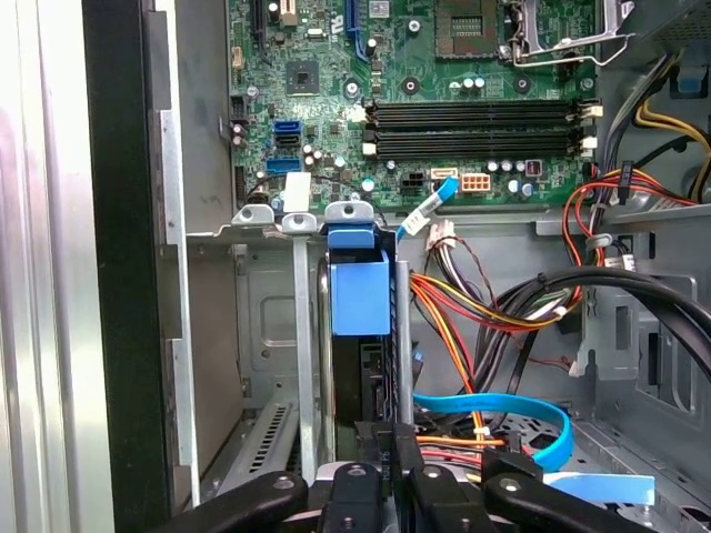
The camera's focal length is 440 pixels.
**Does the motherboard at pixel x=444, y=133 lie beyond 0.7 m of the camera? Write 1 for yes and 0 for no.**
0

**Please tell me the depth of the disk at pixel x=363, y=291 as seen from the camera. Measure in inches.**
6.3 in

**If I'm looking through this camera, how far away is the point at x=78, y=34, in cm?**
30.9 cm

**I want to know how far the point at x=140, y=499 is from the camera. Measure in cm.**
14.7 cm

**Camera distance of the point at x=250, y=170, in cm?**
29.9 cm

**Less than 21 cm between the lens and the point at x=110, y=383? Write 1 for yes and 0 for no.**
1

